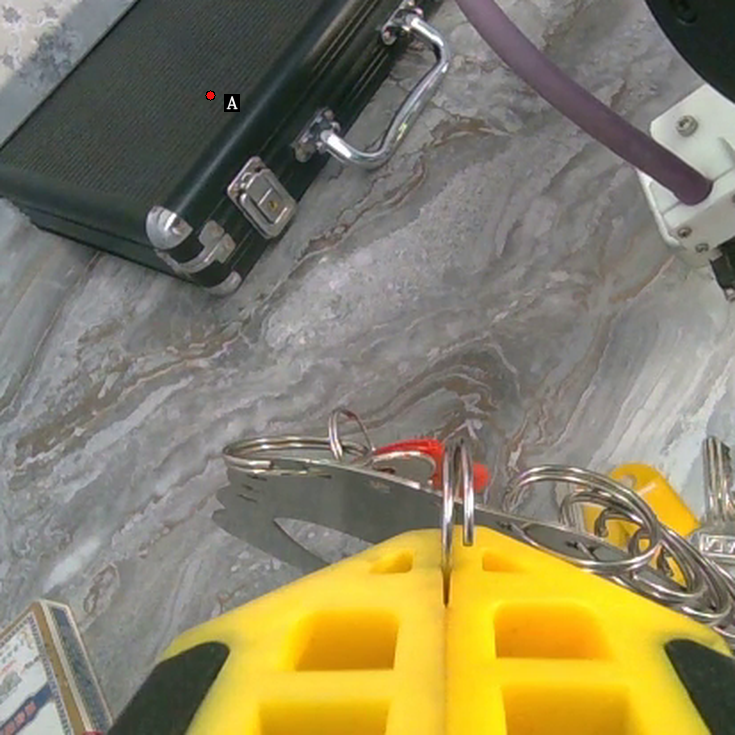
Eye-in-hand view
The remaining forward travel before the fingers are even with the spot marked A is 0.321 metres.
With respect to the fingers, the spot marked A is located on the left.
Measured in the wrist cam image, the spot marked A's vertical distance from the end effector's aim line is 0.014 metres up.
